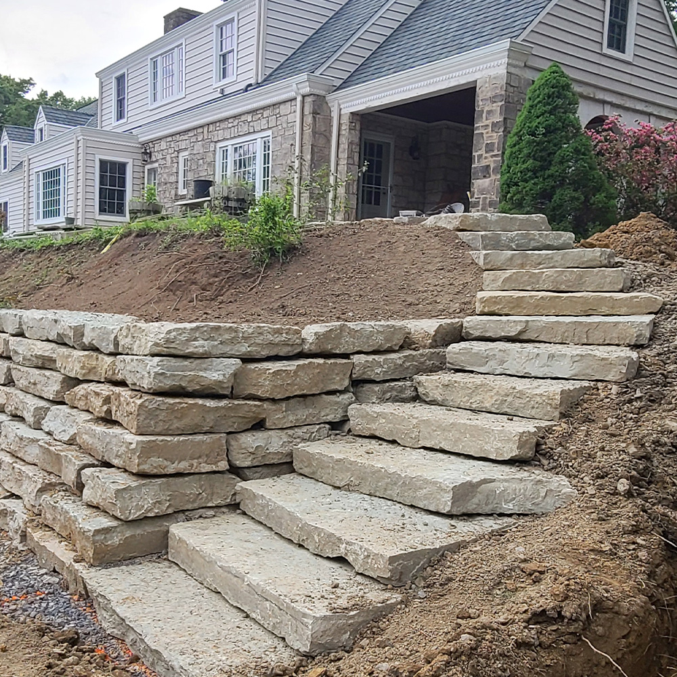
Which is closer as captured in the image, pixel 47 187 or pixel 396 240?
pixel 396 240

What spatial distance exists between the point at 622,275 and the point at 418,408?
64.3 inches

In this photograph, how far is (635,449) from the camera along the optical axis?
2984 millimetres

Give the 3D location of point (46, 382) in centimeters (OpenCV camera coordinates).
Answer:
(-175, 27, 425)

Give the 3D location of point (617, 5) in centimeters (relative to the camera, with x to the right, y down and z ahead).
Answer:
(434, -519, 1109)

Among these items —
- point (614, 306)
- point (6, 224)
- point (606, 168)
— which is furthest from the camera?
point (6, 224)

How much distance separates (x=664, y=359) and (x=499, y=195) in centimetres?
572

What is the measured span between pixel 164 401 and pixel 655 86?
11267 millimetres

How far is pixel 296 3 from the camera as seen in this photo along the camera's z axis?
13.9 meters

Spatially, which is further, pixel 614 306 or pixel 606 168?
pixel 606 168

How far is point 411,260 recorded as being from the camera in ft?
18.8

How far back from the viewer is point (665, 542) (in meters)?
2.70

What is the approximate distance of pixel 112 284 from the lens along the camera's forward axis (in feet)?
22.4

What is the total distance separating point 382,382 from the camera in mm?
3975

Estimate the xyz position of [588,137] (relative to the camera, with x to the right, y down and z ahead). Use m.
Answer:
(2.94, -2.36, 8.35)

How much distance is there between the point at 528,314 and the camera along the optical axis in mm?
4402

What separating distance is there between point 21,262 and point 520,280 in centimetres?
774

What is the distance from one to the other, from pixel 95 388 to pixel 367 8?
39.1 ft

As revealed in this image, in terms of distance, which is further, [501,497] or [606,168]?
[606,168]

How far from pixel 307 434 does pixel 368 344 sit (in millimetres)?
619

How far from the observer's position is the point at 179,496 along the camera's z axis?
3.24 metres

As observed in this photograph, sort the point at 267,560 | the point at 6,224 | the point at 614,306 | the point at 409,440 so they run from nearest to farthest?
the point at 267,560 → the point at 409,440 → the point at 614,306 → the point at 6,224

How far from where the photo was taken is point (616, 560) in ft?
8.34
